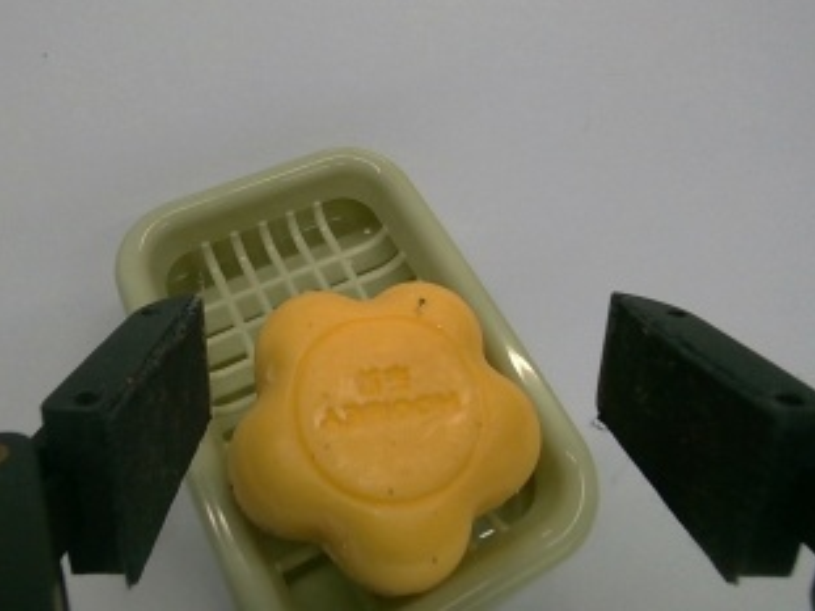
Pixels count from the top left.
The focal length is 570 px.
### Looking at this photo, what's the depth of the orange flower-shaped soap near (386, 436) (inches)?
Roughly 4 in

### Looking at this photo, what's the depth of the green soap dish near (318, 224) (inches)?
Roughly 7 in

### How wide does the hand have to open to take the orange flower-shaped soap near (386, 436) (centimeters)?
Roughly 6 cm

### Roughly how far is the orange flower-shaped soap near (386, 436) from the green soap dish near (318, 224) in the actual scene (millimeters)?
Roughly 84 mm

